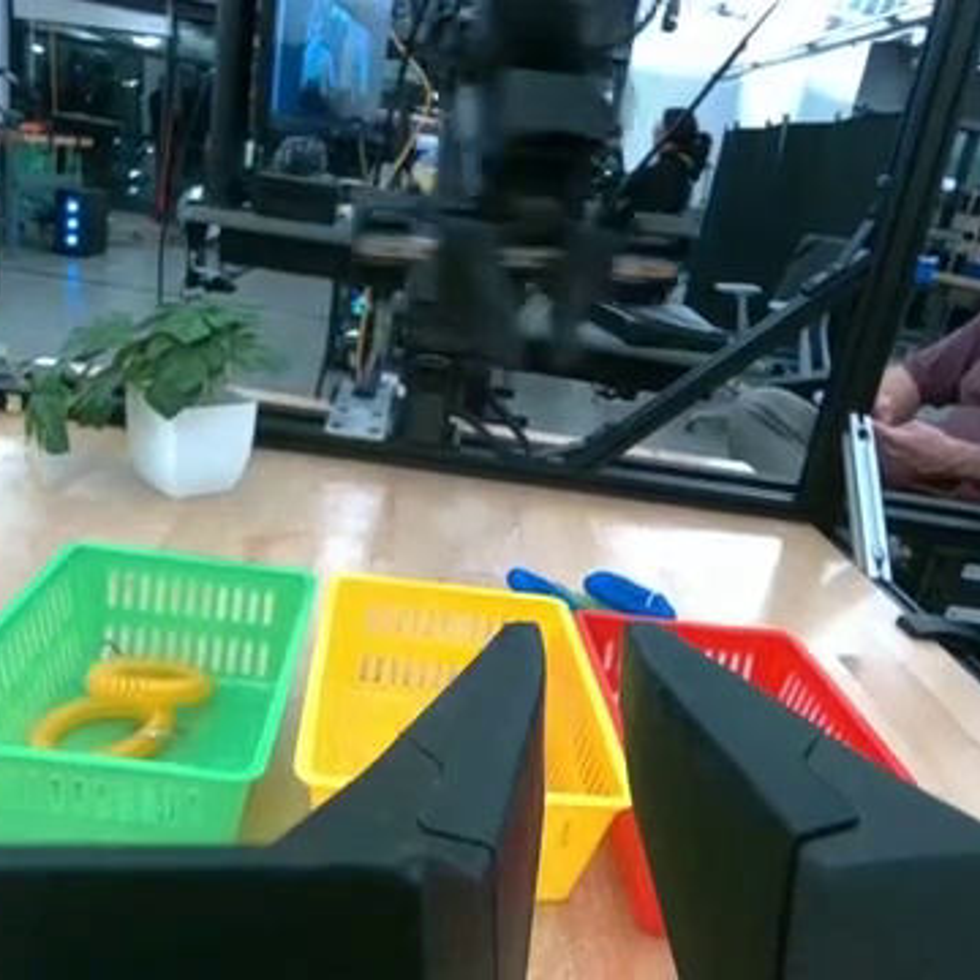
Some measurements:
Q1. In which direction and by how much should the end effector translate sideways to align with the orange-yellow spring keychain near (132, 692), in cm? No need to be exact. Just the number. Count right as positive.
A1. -16

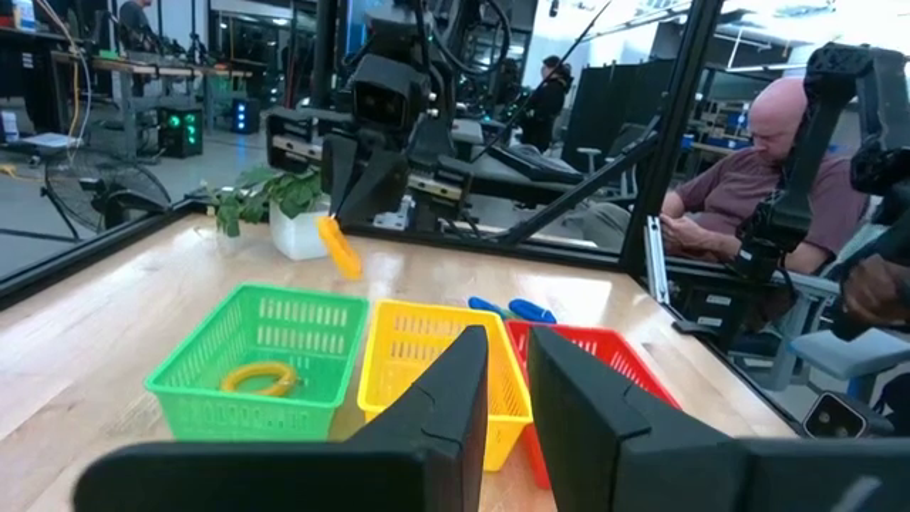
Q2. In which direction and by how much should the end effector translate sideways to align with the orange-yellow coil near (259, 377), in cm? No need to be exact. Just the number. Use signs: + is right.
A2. -17

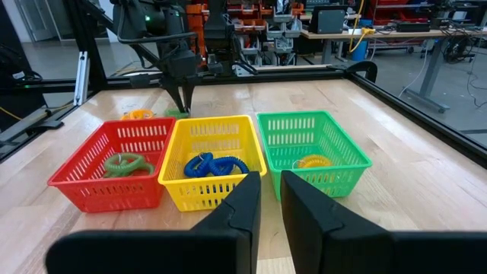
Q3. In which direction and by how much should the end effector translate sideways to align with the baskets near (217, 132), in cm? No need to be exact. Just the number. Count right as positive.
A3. -5

